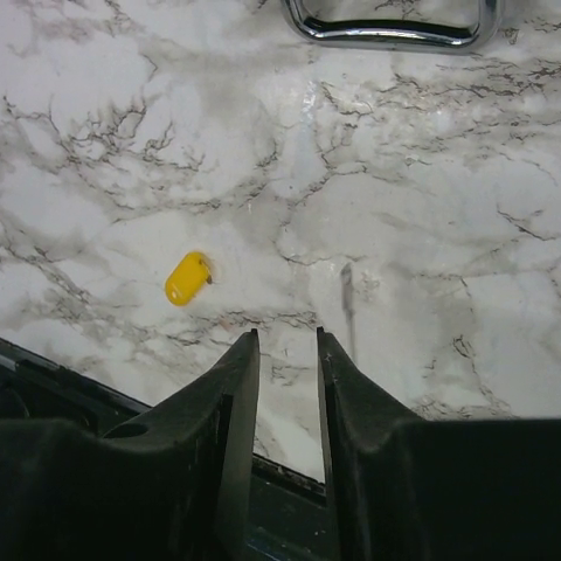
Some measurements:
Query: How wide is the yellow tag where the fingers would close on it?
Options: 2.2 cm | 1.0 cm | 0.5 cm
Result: 2.2 cm
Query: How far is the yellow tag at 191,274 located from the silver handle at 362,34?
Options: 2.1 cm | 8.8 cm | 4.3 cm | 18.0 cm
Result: 18.0 cm
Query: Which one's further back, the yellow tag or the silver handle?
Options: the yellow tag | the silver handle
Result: the yellow tag
